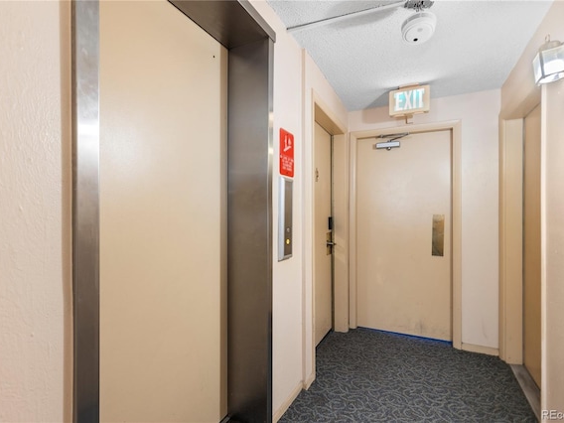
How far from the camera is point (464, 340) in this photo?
264 cm

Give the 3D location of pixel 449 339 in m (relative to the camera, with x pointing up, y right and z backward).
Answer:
(-1.24, 1.62, -2.76)

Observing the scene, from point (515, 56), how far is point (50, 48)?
8.79ft

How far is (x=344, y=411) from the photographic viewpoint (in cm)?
183

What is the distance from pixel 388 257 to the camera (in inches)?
118

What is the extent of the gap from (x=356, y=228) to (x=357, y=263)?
38 cm

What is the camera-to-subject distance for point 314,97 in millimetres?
2167

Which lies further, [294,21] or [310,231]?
[310,231]

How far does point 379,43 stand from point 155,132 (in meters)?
1.56

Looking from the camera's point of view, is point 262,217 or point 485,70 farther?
point 485,70

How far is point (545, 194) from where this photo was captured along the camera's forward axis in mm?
1583

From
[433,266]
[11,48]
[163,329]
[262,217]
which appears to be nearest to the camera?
[11,48]

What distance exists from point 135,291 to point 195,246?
0.34 metres

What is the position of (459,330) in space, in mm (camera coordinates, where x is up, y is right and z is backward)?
(-1105, 1651, -2644)

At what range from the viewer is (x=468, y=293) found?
2.62 meters

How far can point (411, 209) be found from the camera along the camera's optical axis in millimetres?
2893

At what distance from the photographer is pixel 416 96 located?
246cm

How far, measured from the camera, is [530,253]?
7.21ft

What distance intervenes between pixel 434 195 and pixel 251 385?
235 cm

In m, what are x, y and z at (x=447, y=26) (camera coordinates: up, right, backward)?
(1.11, 0.99, -1.70)

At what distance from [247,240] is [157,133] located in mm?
688

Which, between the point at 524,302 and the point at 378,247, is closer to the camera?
the point at 524,302

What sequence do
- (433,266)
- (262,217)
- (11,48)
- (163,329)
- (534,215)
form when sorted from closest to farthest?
(11,48), (163,329), (262,217), (534,215), (433,266)
